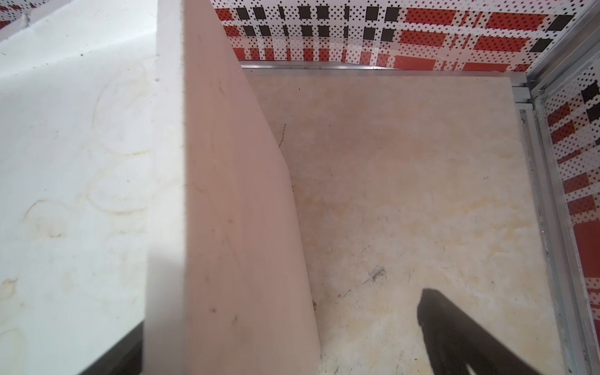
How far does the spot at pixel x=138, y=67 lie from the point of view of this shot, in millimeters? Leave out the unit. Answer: 142
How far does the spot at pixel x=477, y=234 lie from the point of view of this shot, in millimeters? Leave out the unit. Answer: 328
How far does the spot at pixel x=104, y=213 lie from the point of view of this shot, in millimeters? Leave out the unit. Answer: 125
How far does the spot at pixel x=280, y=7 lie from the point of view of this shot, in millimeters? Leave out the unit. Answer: 390
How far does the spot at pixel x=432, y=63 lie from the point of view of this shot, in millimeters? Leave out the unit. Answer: 427
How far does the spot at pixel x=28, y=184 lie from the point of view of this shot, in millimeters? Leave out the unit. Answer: 137
